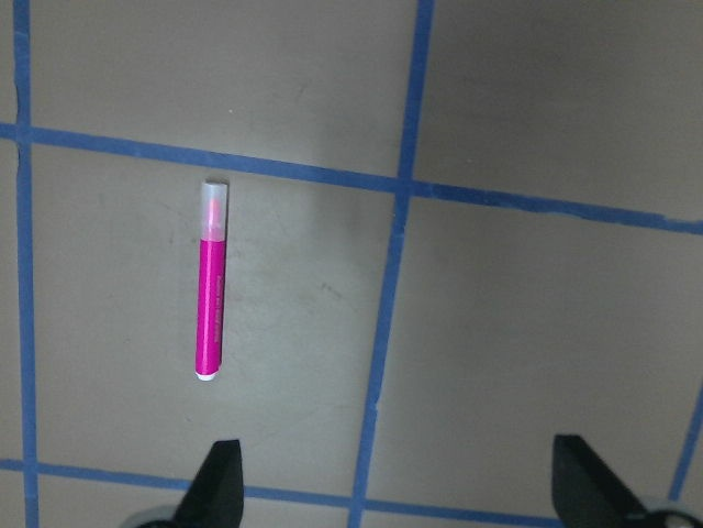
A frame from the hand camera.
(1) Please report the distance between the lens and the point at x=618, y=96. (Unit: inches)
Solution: 12.4 inches.
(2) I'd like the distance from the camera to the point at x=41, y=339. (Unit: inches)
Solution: 13.8 inches.
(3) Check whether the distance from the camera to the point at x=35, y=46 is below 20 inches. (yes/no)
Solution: Yes.
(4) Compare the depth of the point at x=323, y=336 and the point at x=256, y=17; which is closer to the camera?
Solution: The point at x=256, y=17.
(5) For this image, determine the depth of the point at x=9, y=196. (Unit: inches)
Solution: 12.7 inches.
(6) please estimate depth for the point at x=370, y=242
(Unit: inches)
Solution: 13.3 inches.
